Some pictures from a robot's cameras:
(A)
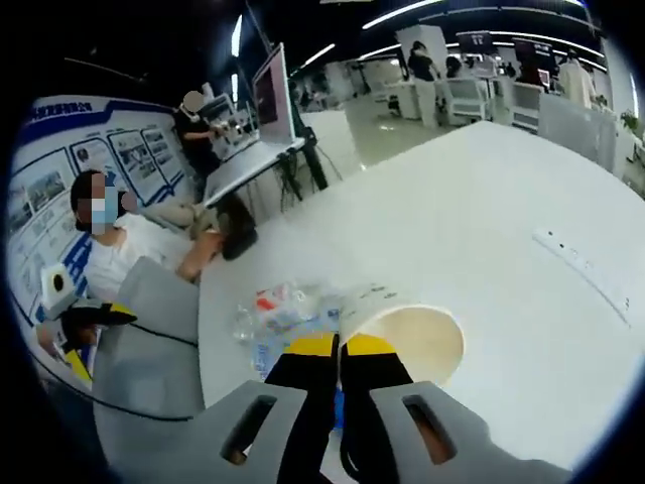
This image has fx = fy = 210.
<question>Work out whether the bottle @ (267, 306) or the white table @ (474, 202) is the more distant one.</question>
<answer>The farther one is the white table.</answer>
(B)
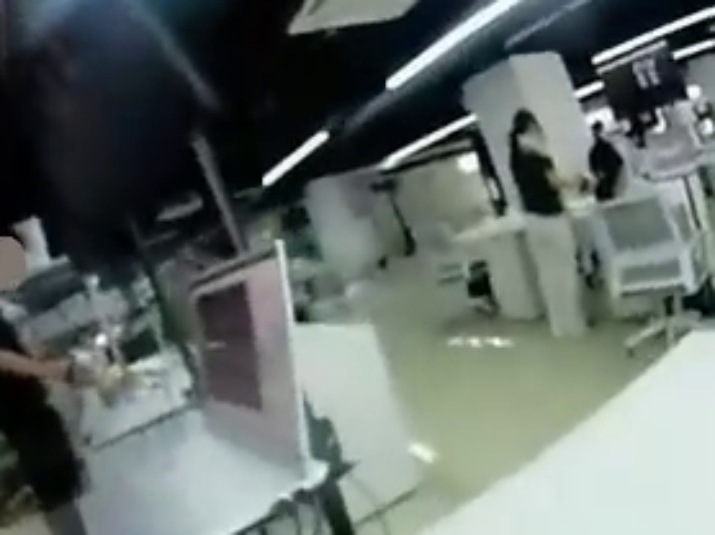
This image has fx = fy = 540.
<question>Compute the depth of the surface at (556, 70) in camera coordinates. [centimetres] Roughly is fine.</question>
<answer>Roughly 486 cm from the viewpoint.</answer>
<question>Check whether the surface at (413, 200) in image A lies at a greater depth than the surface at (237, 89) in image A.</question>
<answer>no</answer>
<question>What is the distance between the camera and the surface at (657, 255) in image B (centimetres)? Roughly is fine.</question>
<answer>I'd say 259 cm.</answer>
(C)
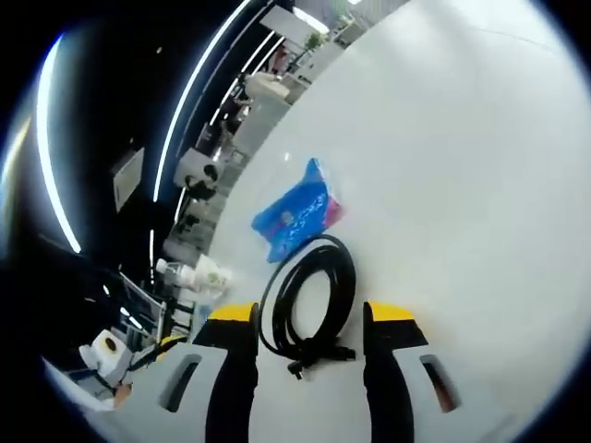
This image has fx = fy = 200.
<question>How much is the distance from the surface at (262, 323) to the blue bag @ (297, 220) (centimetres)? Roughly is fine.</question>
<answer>My estimate is 14 cm.</answer>
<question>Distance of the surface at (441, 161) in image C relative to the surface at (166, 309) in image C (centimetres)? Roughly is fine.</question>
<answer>They're about 98 cm apart.</answer>
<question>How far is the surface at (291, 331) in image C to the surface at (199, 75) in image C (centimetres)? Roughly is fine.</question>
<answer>Approximately 527 cm.</answer>
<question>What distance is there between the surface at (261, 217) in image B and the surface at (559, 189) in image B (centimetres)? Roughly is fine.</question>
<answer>Around 290 cm.</answer>
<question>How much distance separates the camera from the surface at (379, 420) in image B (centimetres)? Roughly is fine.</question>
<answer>The surface at (379, 420) in image B sits about 213 cm away.</answer>
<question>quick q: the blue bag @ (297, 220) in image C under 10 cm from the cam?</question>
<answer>no</answer>
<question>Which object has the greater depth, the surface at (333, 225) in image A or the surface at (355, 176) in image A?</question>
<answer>The more distant is the surface at (355, 176) in image A.</answer>
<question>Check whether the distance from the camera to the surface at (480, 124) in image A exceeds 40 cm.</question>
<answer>yes</answer>
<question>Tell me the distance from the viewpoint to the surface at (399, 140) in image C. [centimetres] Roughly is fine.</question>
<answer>About 17 cm.</answer>
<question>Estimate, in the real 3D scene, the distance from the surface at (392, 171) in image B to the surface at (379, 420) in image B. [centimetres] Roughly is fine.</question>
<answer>Estimated: 368 cm.</answer>
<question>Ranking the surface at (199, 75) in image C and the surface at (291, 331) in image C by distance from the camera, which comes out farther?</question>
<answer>That's the surface at (199, 75) in image C.</answer>
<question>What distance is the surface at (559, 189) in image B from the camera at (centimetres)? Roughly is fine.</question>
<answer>That's 346 cm.</answer>
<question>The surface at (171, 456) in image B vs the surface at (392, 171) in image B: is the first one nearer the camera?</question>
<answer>yes</answer>
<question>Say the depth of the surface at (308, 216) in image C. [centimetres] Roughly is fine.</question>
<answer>It's 23 cm away.</answer>
